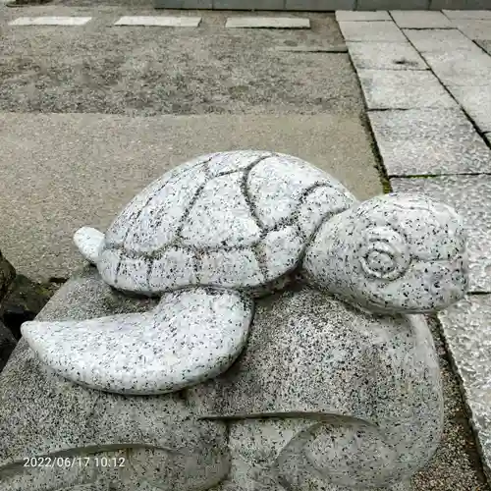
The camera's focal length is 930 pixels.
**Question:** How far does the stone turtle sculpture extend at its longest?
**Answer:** 0.60 meters.

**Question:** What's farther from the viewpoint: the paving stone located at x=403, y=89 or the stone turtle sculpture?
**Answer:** The paving stone.

